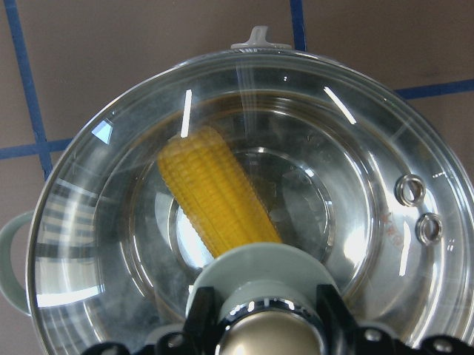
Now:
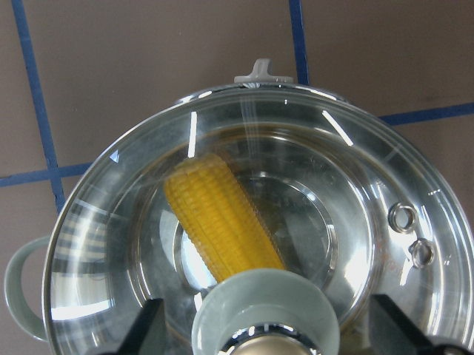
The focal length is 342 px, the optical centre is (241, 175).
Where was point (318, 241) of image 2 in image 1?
[315, 218]
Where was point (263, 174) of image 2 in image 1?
[260, 150]
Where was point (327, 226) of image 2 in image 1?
[325, 203]
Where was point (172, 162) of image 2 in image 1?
[165, 133]
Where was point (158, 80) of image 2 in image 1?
[151, 52]
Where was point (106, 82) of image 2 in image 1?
[96, 53]
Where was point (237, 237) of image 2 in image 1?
[233, 211]
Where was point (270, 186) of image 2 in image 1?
[267, 163]
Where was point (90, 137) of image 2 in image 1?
[80, 110]
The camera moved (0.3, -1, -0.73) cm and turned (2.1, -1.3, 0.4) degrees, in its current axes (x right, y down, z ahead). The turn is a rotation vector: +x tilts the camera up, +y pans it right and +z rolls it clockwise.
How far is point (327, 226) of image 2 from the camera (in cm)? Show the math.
Match in image 1: (325, 203)
Lens distortion: small
With the camera's turn undone = (325, 203) rotated by (-2.1, 1.3, -0.4) degrees = (334, 215)
Disparity in y = 215 − 226 = -11 px
Pixels from centre = 215 − 175 = 40 px
Depth = (focal length × move down − pixels from centre × move ahead) ÷ disparity = (342 × (-1) − 40 × (-0.73)) ÷ (-11) = (-342 − (-29.2)) ÷ (-11) = -312.8 ÷ (-11) = 28.4 cm
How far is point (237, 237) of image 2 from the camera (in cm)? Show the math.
Match in image 1: (233, 211)
Lens distortion: small
With the camera's turn undone = (233, 211) rotated by (-2.1, 1.3, -0.4) degrees = (241, 224)
Disparity in y = 224 − 237 = -13 px
Pixels from centre = 224 − 175 = 49 px
Depth = (focal length × move down − pixels from centre × move ahead) ÷ disparity = (342 × (-1) − 49 × (-0.73)) ÷ (-13) = (-342 − (-35.77)) ÷ (-13) = -306.23 ÷ (-13) = 23.6 cm
